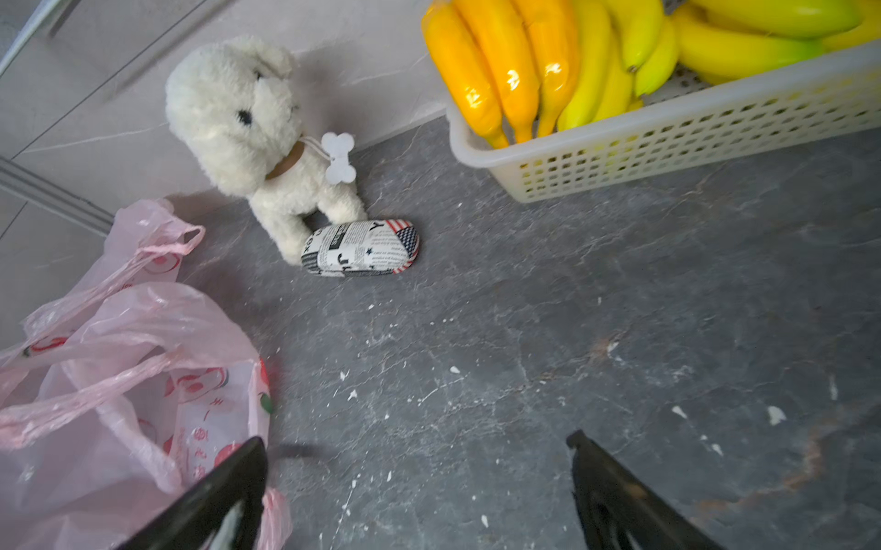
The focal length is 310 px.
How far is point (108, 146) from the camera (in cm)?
53.1
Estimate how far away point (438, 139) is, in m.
0.42
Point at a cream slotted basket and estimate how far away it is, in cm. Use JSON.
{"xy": [668, 143], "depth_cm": 22.7}
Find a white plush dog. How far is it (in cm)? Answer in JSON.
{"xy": [258, 134], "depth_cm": 28.4}
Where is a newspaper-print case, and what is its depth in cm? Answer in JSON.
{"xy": [360, 248], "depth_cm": 34.2}
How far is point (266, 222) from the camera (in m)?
0.38
